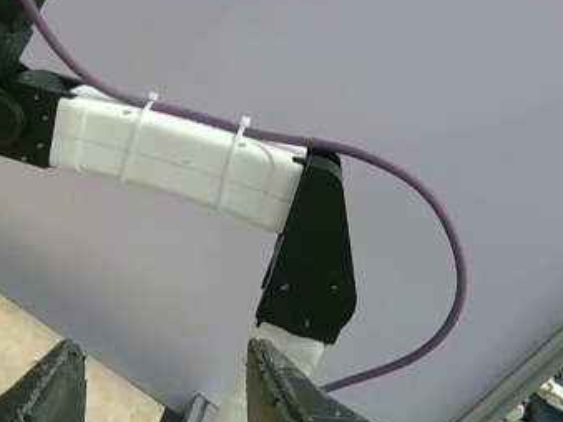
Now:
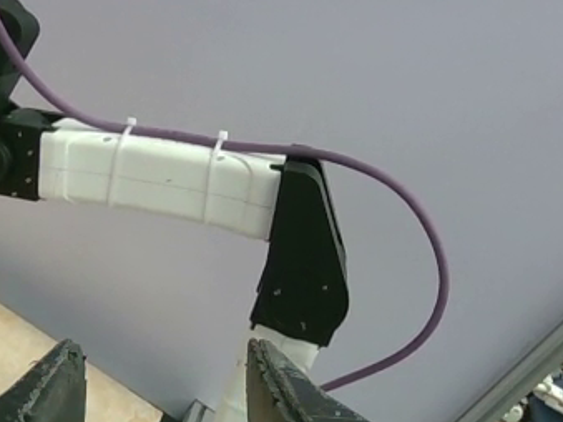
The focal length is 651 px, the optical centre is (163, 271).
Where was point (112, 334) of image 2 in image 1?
[114, 328]
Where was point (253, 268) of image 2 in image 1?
[260, 262]
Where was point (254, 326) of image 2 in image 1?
[260, 323]
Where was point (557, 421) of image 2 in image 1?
[558, 420]
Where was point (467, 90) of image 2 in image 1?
[477, 86]
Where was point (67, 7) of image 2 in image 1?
out of view
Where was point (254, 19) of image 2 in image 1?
[263, 11]
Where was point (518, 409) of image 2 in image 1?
[521, 408]
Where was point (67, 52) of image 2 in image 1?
[73, 43]
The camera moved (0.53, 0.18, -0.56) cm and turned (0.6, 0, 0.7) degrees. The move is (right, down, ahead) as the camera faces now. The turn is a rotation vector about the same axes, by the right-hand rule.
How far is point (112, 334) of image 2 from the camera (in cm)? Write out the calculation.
Match in image 1: (114, 328)
Lens distortion: small
With the camera's turn undone = (114, 328) rotated by (-0.6, 0, -0.7) degrees = (115, 335)
Shift in x = 115 - 112 = 3 px, too small to triangulate
Depth ~ 93.6 cm
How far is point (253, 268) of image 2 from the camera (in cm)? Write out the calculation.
Match in image 1: (260, 262)
Lens distortion: small
With the camera's turn undone = (260, 262) rotated by (-0.6, 0, -0.7) degrees = (260, 268)
Shift in x = 260 - 253 = 7 px, too small to triangulate
Depth ~ 84.0 cm
